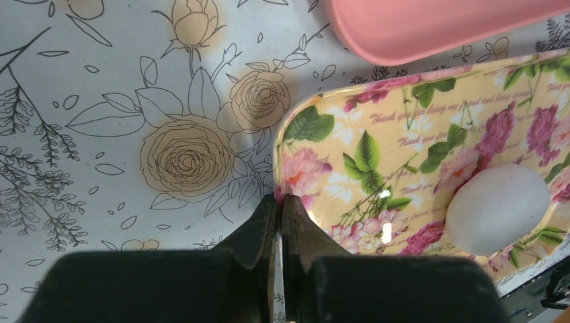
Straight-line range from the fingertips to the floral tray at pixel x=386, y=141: 6.6 centimetres.
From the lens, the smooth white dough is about 18.8 centimetres away.
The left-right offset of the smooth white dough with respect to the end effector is 14.3 centimetres to the right.
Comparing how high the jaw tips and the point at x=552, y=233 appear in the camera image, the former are higher.
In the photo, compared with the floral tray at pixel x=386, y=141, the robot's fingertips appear lower.
